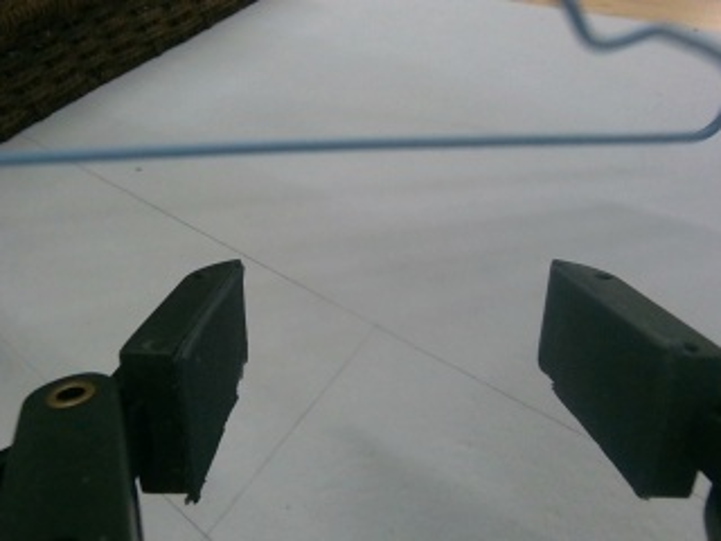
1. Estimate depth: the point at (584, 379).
Approx. 90 millimetres
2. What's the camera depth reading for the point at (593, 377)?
Approx. 87 millimetres
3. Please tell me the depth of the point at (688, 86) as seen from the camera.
Approx. 276 millimetres
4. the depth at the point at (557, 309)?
Approx. 98 millimetres
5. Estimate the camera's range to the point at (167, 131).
Approx. 300 millimetres
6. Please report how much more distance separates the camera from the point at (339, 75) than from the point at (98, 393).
Approx. 260 millimetres
